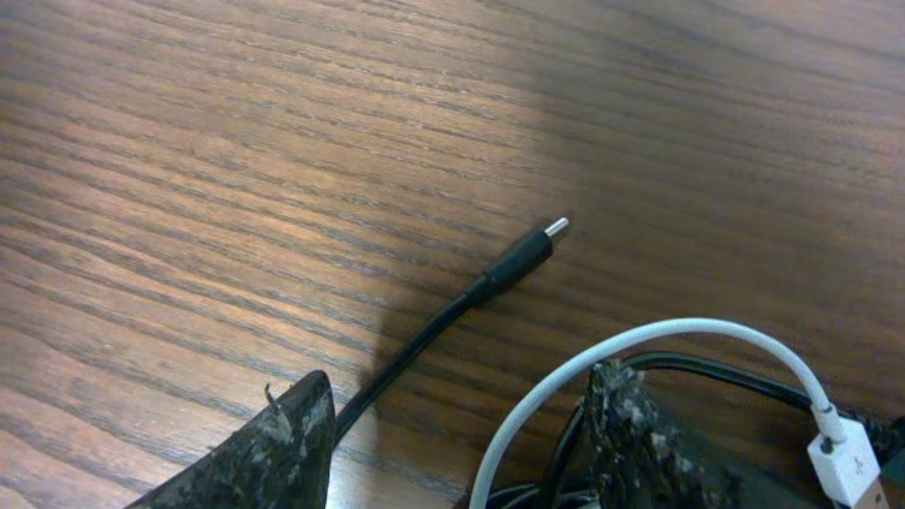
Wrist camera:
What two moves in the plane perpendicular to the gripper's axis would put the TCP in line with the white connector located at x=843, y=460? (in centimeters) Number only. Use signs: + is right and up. (9.5, -1.9)
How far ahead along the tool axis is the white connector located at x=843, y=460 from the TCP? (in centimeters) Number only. 0.7
